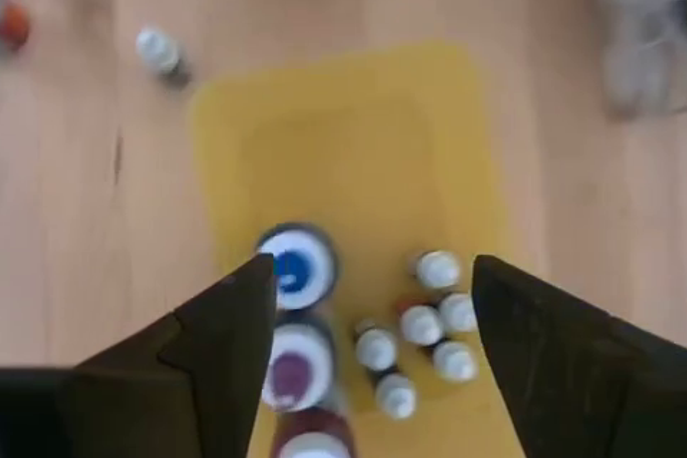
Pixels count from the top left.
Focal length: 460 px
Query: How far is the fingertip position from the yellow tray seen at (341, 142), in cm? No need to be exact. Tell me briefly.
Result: 16 cm.
